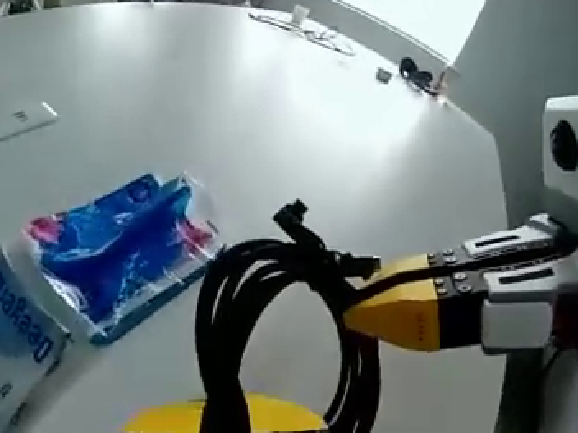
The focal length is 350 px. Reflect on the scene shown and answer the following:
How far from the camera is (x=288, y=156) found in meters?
0.430

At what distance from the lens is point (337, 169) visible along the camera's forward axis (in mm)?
457

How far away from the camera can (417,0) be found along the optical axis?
1744mm

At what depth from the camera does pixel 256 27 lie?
1.000m

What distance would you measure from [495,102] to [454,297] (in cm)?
211.0

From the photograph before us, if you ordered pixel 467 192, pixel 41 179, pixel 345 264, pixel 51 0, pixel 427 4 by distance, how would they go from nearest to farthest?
1. pixel 345 264
2. pixel 41 179
3. pixel 467 192
4. pixel 427 4
5. pixel 51 0

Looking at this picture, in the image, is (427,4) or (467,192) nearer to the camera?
(467,192)

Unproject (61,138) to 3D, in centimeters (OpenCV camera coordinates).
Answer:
(-23.1, -8.7, 29.8)

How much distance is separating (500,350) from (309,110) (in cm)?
51.9

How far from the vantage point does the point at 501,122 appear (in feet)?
5.716

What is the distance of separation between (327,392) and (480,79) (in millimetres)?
2084

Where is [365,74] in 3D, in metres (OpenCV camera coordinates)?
(0.253, -0.445, 1.014)

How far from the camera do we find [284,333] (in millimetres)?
245

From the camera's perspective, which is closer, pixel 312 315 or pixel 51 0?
pixel 312 315

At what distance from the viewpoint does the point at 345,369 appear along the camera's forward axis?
6.29 inches

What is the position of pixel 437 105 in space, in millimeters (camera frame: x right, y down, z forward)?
(576, -421, 1187)

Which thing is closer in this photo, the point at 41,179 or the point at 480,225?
the point at 41,179

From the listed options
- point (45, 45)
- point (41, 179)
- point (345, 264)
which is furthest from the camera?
point (45, 45)

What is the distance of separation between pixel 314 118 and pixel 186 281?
40.0 centimetres

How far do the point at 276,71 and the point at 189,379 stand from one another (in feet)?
2.088

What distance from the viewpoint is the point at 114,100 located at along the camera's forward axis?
38.3cm

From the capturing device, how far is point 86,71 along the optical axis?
1.387 feet

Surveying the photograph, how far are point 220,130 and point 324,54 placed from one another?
0.736 meters
